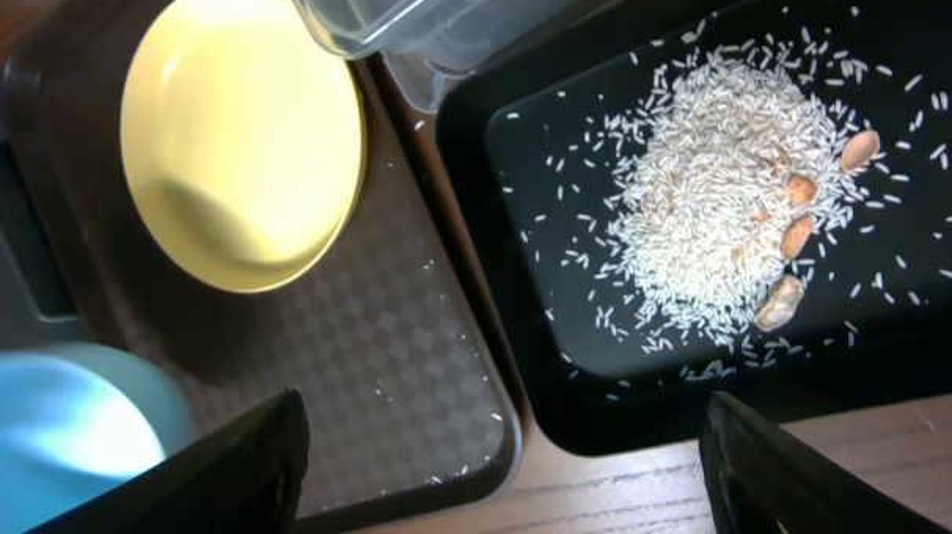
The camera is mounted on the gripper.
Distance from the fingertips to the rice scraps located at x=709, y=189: nineteen centimetres.
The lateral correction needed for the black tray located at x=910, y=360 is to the right.
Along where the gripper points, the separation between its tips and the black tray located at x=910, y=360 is eleven centimetres.
